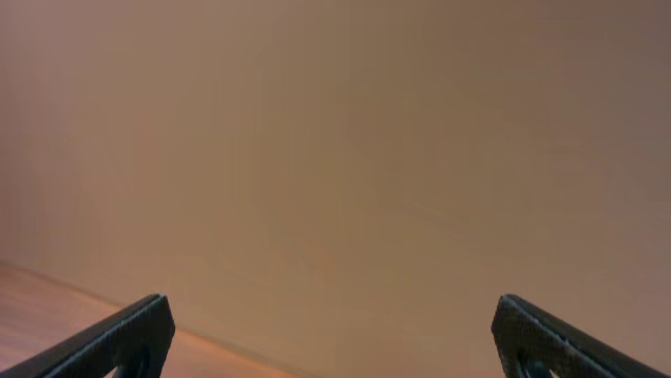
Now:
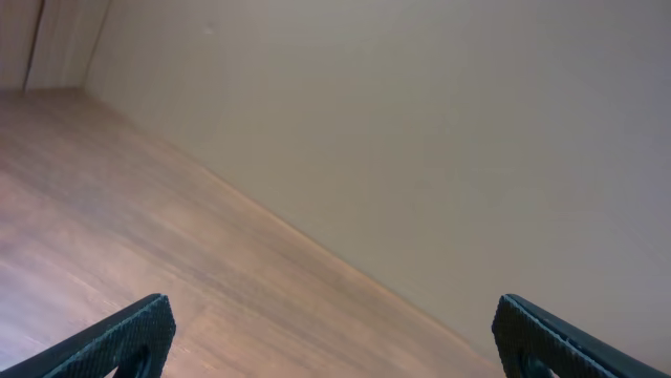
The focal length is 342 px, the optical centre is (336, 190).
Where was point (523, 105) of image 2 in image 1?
[394, 163]
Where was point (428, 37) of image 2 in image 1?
[252, 109]
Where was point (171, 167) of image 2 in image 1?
[16, 313]
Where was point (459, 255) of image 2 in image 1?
[378, 330]
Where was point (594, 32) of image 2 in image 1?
[452, 62]
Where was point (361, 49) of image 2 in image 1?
[181, 139]
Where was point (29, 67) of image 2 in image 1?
out of view
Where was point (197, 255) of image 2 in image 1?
out of view
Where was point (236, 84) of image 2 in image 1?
[62, 202]
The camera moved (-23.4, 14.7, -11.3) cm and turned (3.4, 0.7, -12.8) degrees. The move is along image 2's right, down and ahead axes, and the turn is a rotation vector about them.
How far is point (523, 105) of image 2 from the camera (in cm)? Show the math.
Match in image 1: (394, 163)
Lens distortion: small
Corrected for the turn = (394, 163) rotated by (-3.4, -0.7, 12.8) degrees = (392, 196)
Parallax in x = 392 − 523 = -131 px
Pixels from centre = 392 − 336 = 56 px
Depth = (focal length × move right − pixels from centre × move ahead) ÷ parallax = (342 × (-23.4) − 56 × (-11.3)) ÷ (-131) = (-8002.8 − (-632.8)) ÷ (-131) = -7370 ÷ (-131) = 56.3 cm
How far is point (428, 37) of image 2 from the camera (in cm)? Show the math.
Match in image 1: (252, 109)
Lens distortion: small
Corrected for the turn = (252, 109) rotated by (-3.4, -0.7, 12.8) degrees = (266, 113)
Parallax in x = 266 − 428 = -162 px
Pixels from centre = 266 − 336 = -70 px
Depth = (focal length × move right − pixels from centre × move ahead) ÷ parallax = (342 × (-23.4) − (-70) × (-11.3)) ÷ (-162) = (-8002.8 − 791) ÷ (-162) = -8793.8 ÷ (-162) = 54.3 cm
